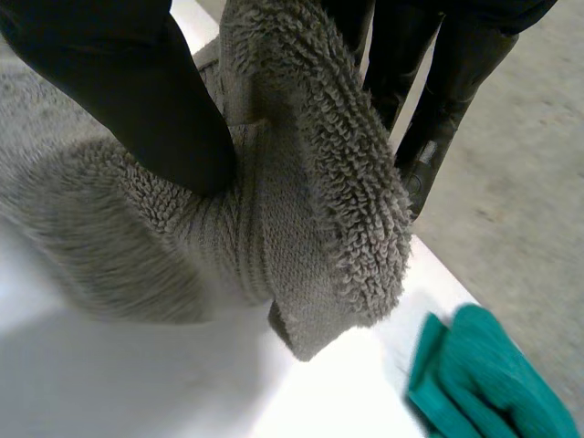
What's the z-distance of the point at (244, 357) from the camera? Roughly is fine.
20 cm.
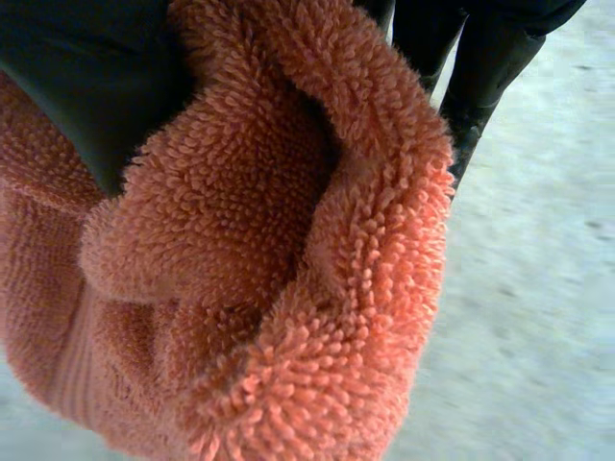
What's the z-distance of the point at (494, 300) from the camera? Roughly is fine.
50 cm.
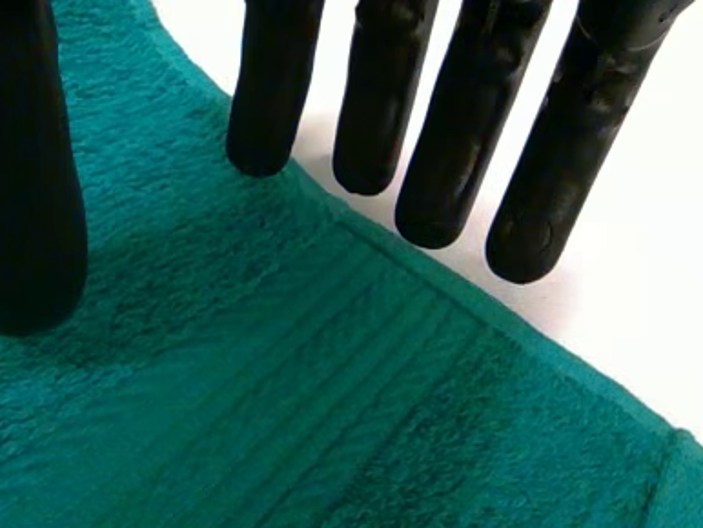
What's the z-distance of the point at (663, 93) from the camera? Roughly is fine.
31 cm.
